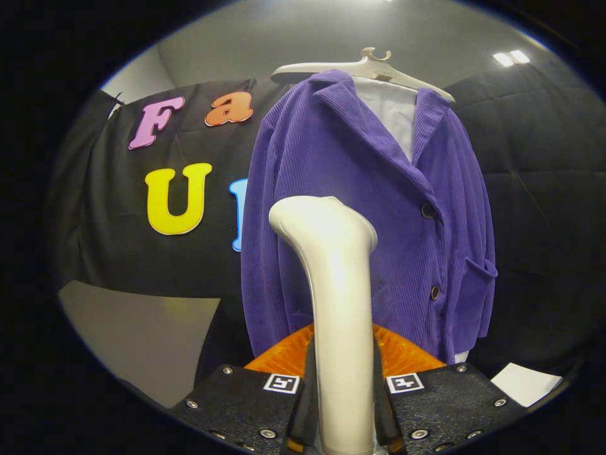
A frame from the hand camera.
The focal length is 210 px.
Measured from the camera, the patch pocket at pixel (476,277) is 8.1 inches away.
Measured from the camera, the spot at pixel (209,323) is 9.2 inches away.
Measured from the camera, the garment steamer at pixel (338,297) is 4.2 inches away.
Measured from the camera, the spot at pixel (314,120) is 8.8 inches away.
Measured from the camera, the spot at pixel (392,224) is 9.0 inches away.
